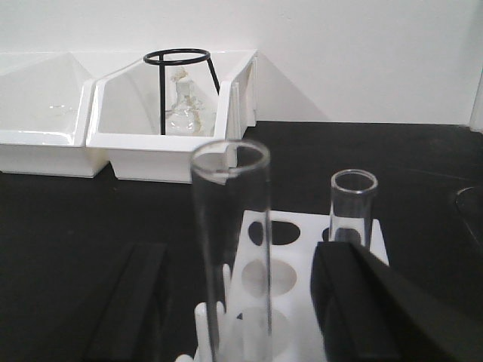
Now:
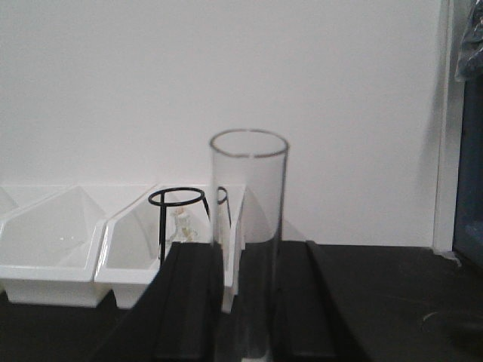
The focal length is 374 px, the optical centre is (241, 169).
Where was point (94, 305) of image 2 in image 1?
[91, 176]
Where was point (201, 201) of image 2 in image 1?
[205, 62]
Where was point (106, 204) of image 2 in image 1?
[99, 73]
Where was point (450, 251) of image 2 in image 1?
out of view
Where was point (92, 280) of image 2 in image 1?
[83, 145]
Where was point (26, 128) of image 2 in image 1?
out of view
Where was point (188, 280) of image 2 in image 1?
on the gripper
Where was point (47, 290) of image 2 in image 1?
[38, 158]
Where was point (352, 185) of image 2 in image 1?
[385, 51]
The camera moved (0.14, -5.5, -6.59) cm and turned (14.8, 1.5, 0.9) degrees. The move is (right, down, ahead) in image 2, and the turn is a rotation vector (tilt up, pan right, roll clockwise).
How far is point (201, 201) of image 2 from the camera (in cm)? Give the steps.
Same point in image 1: (205, 62)
Lens distortion: small
With the camera's turn undone = (205, 62) rotated by (-14.8, -1.5, -0.9) degrees = (196, 162)
Parallax in y = 162 - 201 = -39 px
Pixels from centre = 162 - 169 = -7 px
Depth = (focal length · move down - pixels from centre · move ahead) / parallax = (374 · (-5.5) - (-7) · (-6.59)) / (-39) = (-2057 - 46.13) / (-39) = -2103.13 / (-39) = 53.9 cm
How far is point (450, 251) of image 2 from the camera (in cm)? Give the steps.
Same point in image 1: out of view, so can't triangulate
Estimated depth ≈ 59.6 cm
